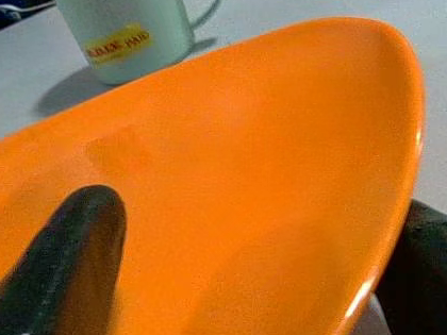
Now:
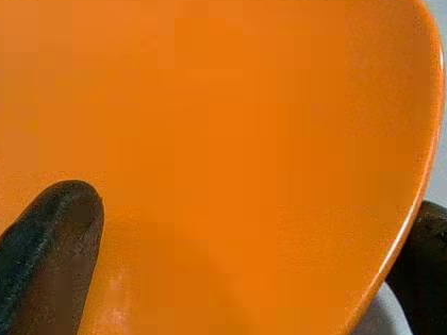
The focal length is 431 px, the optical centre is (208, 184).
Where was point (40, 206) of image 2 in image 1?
on the gripper
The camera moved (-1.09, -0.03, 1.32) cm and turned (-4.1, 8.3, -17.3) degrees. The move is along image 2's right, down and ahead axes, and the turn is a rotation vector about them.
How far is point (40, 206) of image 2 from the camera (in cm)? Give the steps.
Match in image 1: it moves with the camera, so can't triangulate
Depth by eye ≈ 8.1 cm
